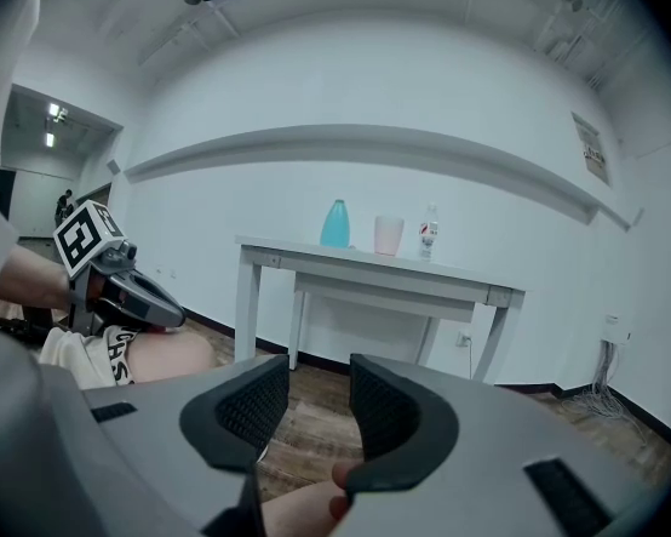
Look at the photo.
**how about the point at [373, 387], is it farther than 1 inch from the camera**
Yep

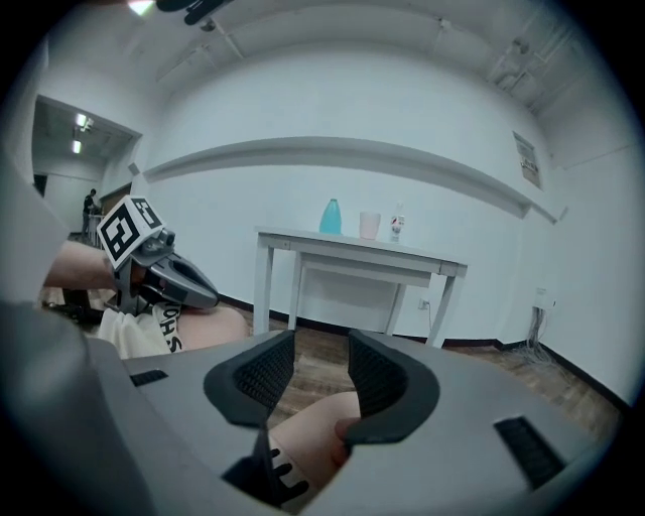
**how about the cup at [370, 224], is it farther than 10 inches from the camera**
Yep

